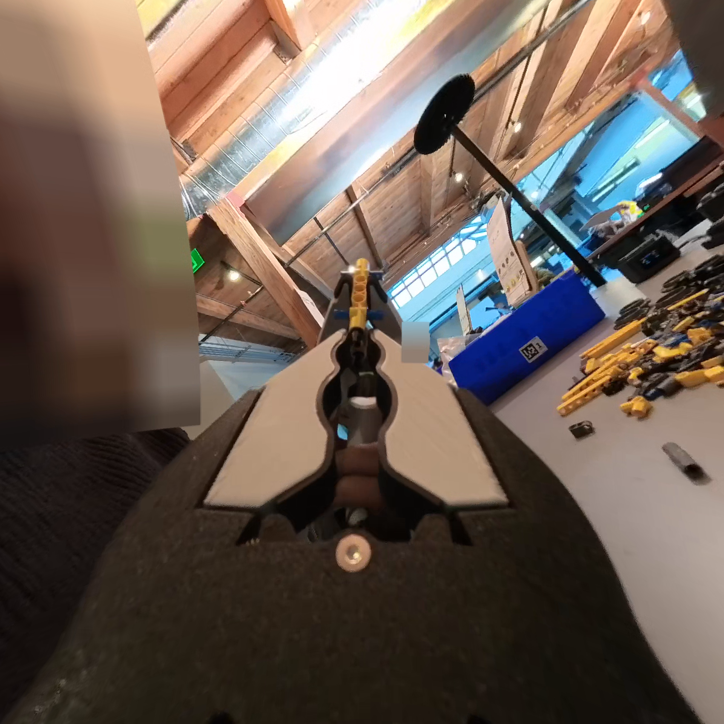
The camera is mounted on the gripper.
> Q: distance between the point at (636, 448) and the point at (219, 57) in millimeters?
3220
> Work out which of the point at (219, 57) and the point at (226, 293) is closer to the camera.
point at (219, 57)
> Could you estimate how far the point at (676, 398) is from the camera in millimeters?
198
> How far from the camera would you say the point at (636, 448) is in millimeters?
182
